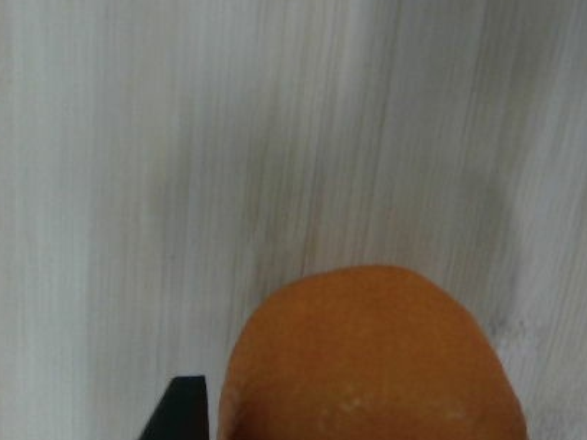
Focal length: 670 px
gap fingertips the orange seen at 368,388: 0.03 m.
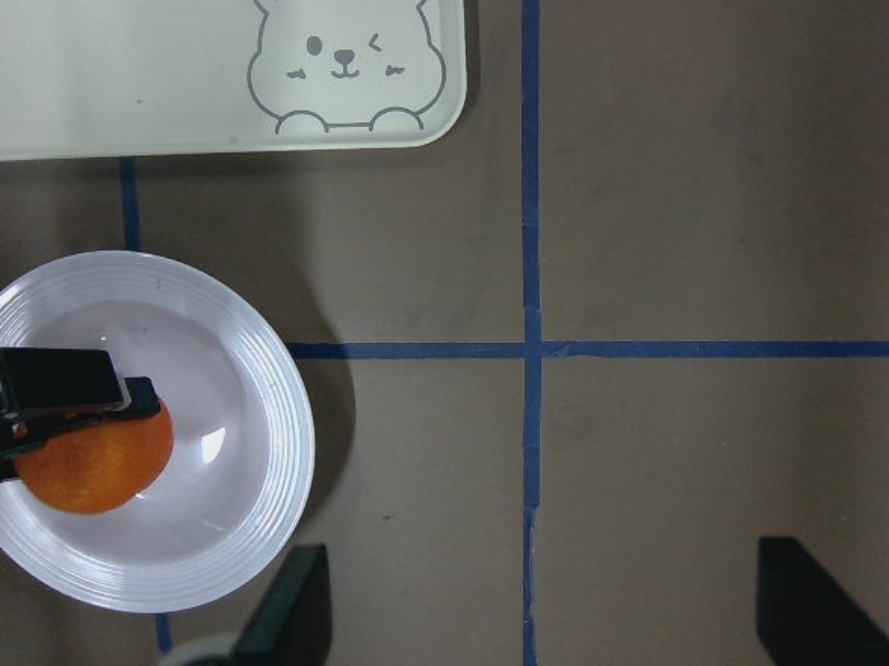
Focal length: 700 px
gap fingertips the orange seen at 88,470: 0.28 m.
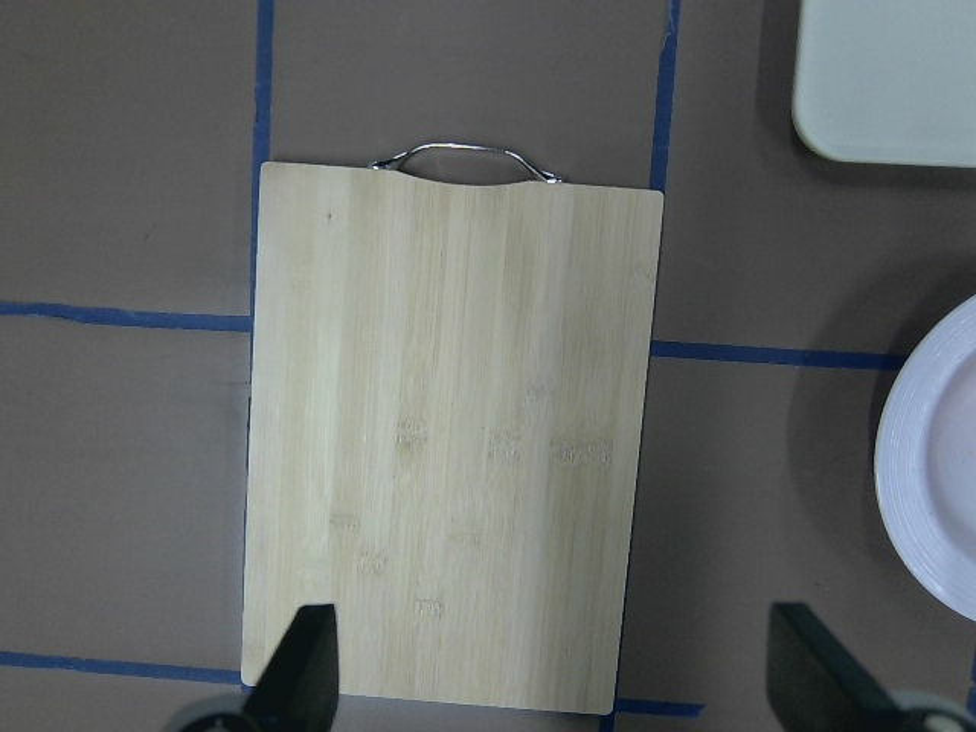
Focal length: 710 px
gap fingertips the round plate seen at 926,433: 0.35 m.
